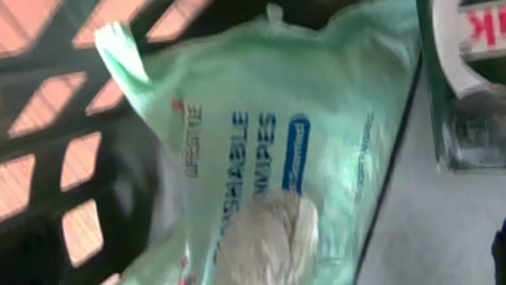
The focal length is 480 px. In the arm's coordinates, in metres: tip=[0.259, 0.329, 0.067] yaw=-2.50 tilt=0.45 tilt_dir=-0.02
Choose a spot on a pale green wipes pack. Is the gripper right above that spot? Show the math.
Pale green wipes pack: at (267, 101)
Spot straight below the gripper: (288, 218)
Gap right in the picture ≈ -0.004 m
Gap up in the picture ≈ 0.027 m
Picture right, in the arm's axes = (cos(yaw), sin(yaw)) = (cos(-2.50), sin(-2.50)) = (-0.801, -0.598)
Picture up, in the arm's axes = (-sin(yaw), cos(yaw)) = (0.598, -0.801)
Move = gap right * picture right + gap up * picture up = -0.004 * (-0.801, -0.598) + 0.027 * (0.598, -0.801) = (0.019, -0.019) m
Target = tip + move = (0.259, 0.329) + (0.019, -0.019) = (0.278, 0.310) m
Length of the move = sqrt(0.019^2 + (-0.019)^2) = 0.027 m
Lined up (within 0.02 m)? 0.027 >= 0.02, so no
